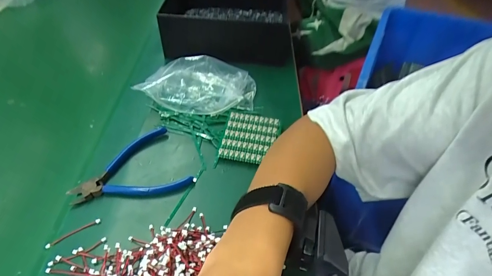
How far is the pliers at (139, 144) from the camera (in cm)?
37.6
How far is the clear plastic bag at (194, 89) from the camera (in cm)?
45.6
